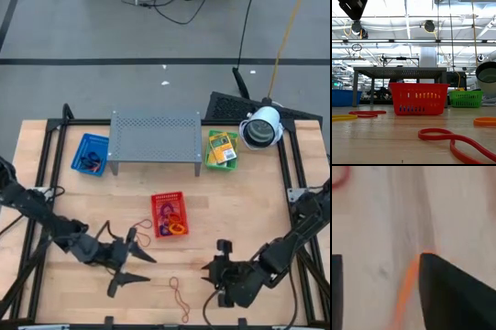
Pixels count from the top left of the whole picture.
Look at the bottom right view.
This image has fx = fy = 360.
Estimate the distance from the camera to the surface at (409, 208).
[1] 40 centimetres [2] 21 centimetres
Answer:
2
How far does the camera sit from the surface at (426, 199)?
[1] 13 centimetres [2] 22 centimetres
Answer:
2
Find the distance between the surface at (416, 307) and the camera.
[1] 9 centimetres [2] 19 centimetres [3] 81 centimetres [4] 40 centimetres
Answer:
2
